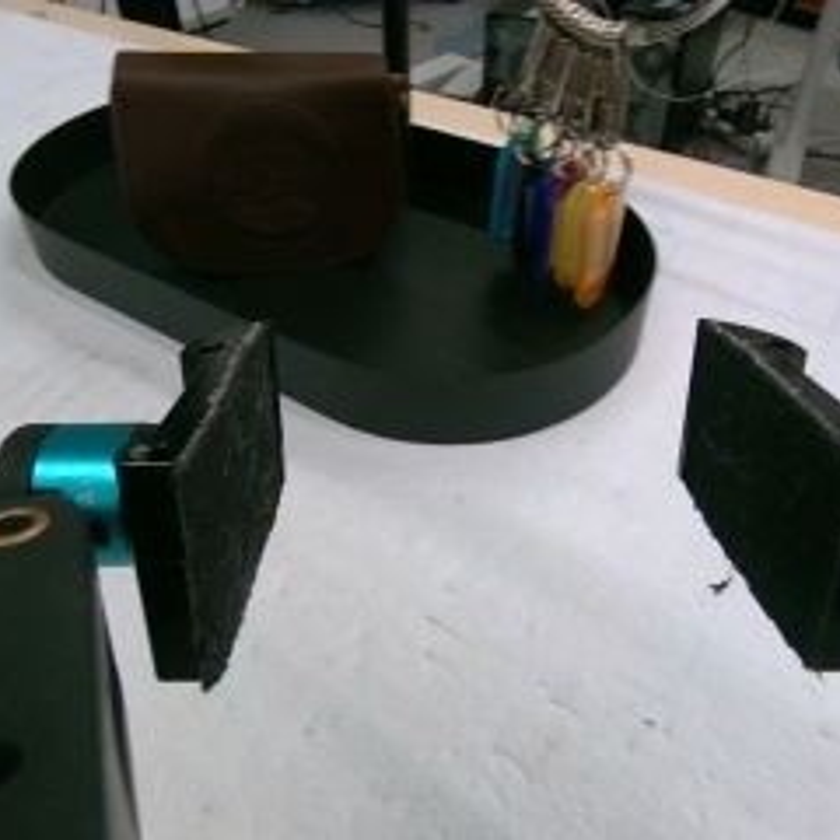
Quick check: the brown zip pouch at (x=257, y=131) wider than 9 in?
(A) Yes
(B) No

B

how far away is the brown zip pouch at (x=257, y=131) from the black oval tray at (x=432, y=355)
(A) 10.6 in
(B) 4.2 in
(C) 16.9 in
(D) 6.7 in

B

